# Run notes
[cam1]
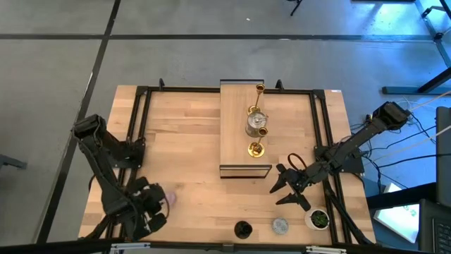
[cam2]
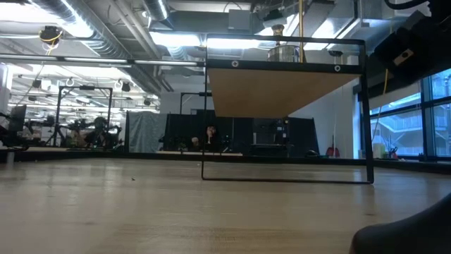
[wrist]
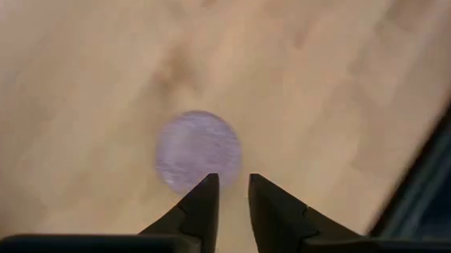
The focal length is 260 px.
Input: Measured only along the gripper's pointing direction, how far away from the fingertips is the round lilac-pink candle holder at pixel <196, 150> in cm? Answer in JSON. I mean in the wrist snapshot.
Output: {"estimate_cm": 7.7}
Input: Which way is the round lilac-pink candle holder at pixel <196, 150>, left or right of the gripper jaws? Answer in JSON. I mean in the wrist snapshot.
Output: {"estimate": "left"}
